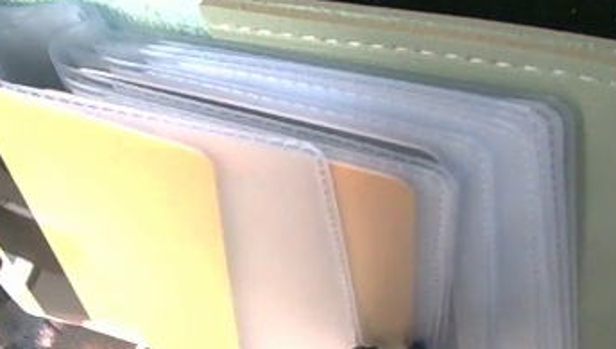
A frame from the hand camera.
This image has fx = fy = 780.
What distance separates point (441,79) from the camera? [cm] About 8.8 cm.
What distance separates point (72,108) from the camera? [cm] About 11.7 cm.
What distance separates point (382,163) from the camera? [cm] About 10.0 cm.
